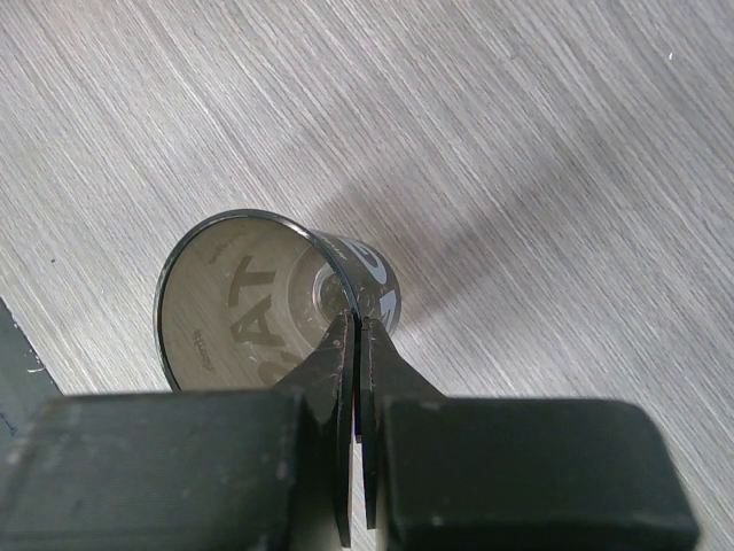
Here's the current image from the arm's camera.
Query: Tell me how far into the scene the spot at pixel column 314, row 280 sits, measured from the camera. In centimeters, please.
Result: 24.5 centimeters.
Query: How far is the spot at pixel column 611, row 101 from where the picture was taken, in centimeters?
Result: 22.1 centimeters.
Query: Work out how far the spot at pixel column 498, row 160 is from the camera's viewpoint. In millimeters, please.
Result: 238 millimeters.
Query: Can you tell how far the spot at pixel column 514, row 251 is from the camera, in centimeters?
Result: 24.2 centimeters.
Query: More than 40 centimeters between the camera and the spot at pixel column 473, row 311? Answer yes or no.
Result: No.
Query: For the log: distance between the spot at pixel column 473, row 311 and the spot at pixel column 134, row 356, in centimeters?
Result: 23.4 centimeters.
